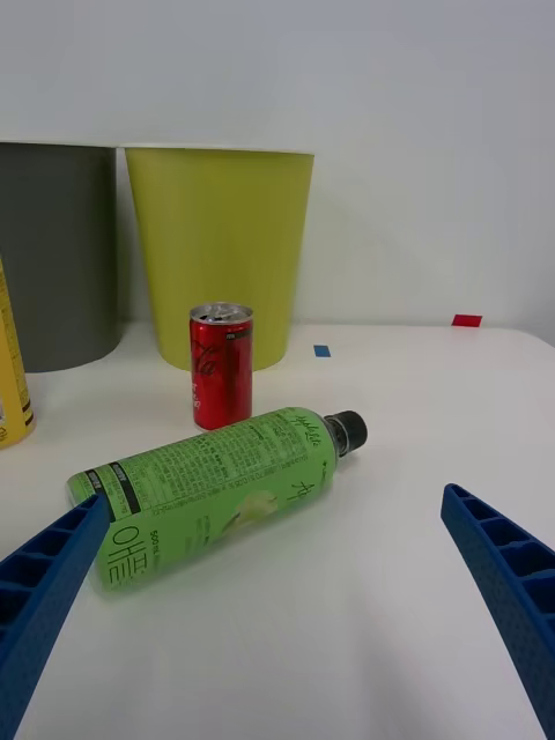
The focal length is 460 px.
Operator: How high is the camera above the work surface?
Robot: The camera is at 22.1 cm.
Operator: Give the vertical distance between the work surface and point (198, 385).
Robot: Its height is 4.5 cm.
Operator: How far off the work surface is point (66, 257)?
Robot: Its height is 12.2 cm.
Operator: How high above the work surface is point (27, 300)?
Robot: It's 8.2 cm up.
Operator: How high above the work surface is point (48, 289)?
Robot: Its height is 9.2 cm.
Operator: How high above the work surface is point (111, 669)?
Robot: It's 0.0 cm up.
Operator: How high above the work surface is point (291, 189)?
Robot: Its height is 19.4 cm.
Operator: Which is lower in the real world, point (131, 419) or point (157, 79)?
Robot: It's point (131, 419).
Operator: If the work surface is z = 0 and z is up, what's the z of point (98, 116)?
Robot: It's 25.8 cm up.
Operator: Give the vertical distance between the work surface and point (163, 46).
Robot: It's 33.1 cm up.
